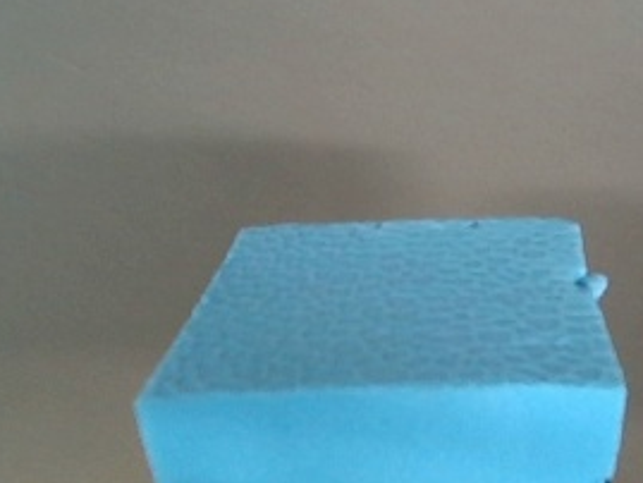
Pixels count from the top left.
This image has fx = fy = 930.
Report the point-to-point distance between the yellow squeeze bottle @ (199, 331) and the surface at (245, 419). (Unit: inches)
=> Not in this picture.
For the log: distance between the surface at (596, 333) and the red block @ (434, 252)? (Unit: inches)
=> No red block in this image.
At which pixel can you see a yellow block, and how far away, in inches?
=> No yellow block in this image.
